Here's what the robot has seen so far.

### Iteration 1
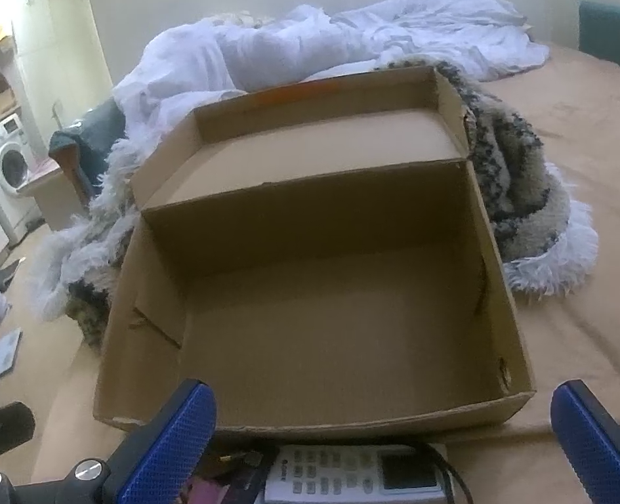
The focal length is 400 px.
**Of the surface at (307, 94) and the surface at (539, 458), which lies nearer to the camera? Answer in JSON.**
{"result": "surface at (539, 458)"}

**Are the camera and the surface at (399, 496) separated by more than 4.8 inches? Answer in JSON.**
{"result": true}

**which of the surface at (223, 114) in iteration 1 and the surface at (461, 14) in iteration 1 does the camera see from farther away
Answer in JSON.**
{"result": "surface at (461, 14) in iteration 1"}


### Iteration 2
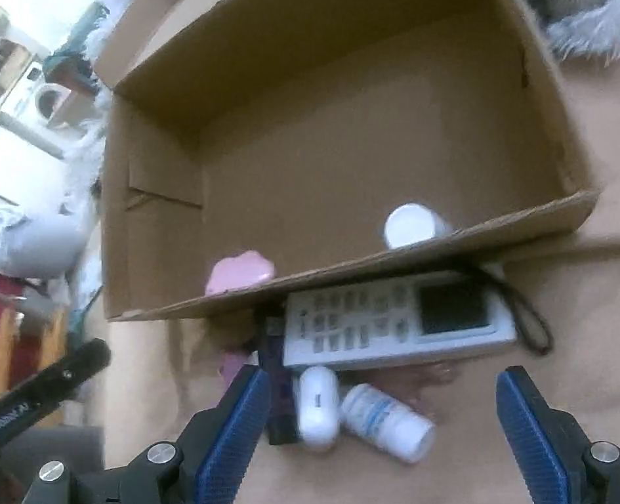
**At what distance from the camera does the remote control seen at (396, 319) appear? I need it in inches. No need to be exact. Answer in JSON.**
{"result_in": 8}

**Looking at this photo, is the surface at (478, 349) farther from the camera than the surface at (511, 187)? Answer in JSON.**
{"result": false}

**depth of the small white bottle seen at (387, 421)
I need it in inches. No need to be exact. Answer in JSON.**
{"result_in": 7}


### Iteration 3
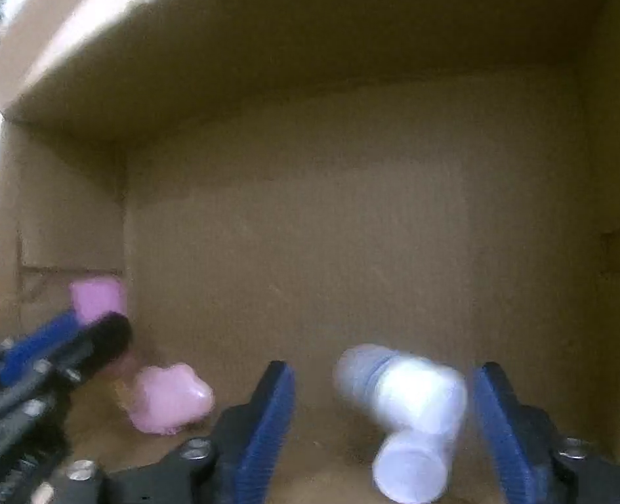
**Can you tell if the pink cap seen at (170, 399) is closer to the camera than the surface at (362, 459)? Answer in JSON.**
{"result": false}

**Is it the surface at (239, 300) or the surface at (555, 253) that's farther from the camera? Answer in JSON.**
{"result": "surface at (239, 300)"}

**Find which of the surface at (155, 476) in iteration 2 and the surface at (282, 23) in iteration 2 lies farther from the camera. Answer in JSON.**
{"result": "surface at (282, 23) in iteration 2"}


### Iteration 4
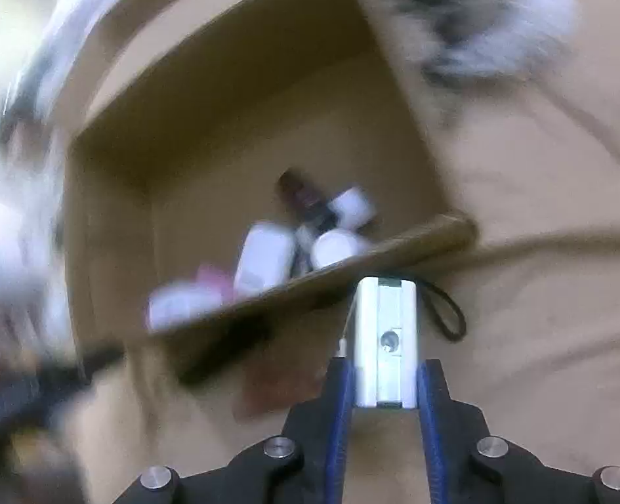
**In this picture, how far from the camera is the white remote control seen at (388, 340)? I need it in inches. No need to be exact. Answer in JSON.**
{"result_in": 5}

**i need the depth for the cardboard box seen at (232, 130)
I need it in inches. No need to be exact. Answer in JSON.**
{"result_in": 14}

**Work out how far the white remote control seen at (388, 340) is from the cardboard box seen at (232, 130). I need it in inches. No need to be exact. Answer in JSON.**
{"result_in": 11}

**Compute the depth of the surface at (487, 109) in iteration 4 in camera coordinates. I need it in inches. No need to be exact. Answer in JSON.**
{"result_in": 10}


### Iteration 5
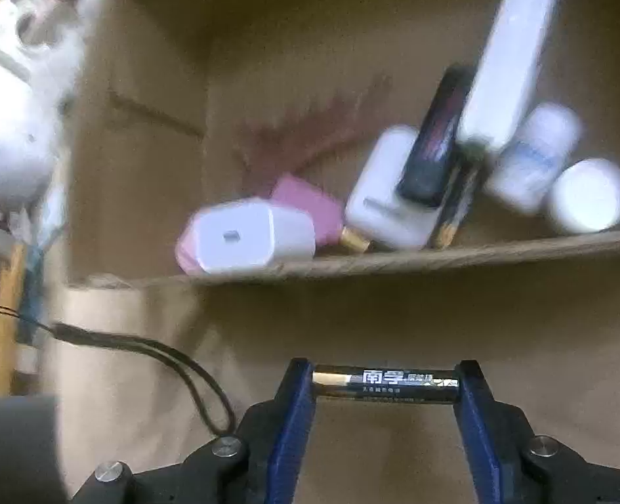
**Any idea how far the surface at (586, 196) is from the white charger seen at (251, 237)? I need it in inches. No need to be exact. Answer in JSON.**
{"result_in": 6}

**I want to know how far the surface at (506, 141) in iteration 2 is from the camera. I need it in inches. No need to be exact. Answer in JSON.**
{"result_in": 8}

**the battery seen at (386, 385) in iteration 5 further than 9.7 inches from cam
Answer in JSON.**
{"result": false}

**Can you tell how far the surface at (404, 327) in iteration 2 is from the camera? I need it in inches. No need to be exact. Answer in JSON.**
{"result_in": 8}

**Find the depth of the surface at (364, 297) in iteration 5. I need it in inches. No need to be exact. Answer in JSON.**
{"result_in": 8}

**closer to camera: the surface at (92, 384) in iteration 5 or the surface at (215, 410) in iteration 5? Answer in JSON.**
{"result": "surface at (215, 410) in iteration 5"}

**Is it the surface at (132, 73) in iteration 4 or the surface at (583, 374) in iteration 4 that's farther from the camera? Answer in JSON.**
{"result": "surface at (132, 73) in iteration 4"}

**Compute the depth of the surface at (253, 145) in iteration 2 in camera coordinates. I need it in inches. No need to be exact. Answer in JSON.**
{"result_in": 13}

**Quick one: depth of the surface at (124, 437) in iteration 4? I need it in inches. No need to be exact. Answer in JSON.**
{"result_in": 13}

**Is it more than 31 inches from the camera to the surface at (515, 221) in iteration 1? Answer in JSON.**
{"result": false}

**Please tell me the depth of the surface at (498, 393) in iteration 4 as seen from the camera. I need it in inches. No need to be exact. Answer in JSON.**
{"result_in": 7}

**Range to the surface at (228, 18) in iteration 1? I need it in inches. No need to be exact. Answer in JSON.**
{"result_in": 55}

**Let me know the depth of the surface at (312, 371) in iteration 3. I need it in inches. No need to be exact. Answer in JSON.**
{"result_in": 7}

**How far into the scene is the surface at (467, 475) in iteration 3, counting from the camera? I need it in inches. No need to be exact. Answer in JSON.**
{"result_in": 5}

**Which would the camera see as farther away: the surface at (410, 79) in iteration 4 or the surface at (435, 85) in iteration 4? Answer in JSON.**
{"result": "surface at (435, 85) in iteration 4"}

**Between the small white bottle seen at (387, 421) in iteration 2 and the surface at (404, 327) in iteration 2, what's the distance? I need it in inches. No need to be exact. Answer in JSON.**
{"result_in": 2}

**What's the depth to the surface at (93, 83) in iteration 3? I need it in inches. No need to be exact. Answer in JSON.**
{"result_in": 6}

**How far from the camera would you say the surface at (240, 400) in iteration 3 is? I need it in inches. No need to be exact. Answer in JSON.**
{"result_in": 8}

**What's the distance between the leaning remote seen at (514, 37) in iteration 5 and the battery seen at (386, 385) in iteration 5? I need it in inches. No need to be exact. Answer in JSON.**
{"result_in": 6}

